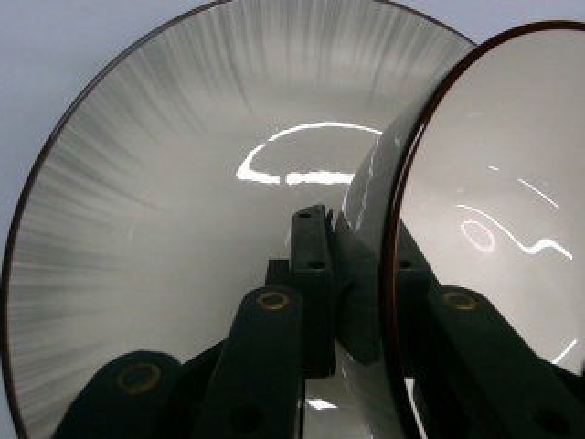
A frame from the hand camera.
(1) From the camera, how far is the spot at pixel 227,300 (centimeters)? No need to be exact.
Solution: ~19 cm.
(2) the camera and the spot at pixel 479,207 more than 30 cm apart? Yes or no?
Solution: No.
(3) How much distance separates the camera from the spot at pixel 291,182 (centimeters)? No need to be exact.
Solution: ~20 cm.
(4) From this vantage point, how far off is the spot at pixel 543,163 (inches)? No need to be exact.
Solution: ~7 in.
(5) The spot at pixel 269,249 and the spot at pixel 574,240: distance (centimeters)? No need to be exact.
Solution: ~14 cm.
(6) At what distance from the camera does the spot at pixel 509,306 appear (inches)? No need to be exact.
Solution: ~7 in.
